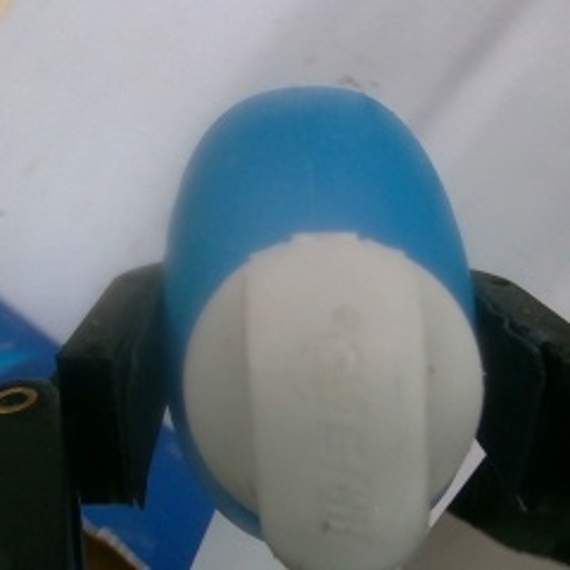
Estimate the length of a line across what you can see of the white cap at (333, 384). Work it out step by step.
Actual size ≈ 4.0 cm
Edge pixels: (262, 528), (400, 251)
Apparent size = √((400 − 262)² + (528 − 251)²) = 309 px
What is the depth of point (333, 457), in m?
0.061
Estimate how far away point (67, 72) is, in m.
0.407
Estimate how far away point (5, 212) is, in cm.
41.1
